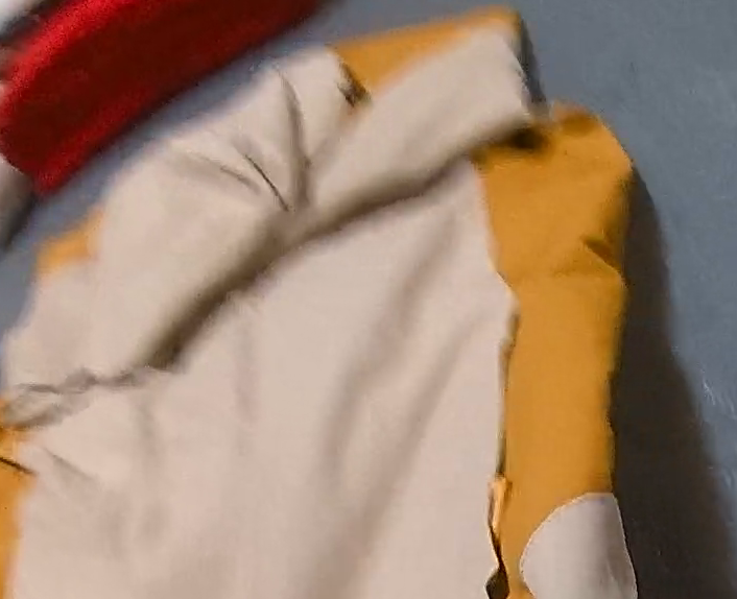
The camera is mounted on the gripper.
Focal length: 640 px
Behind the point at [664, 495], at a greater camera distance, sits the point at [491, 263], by 11 cm.
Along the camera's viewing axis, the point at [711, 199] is 33 cm out.
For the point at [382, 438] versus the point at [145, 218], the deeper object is the point at [145, 218].
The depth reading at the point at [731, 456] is 23 cm.
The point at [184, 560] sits 32 cm from the camera.
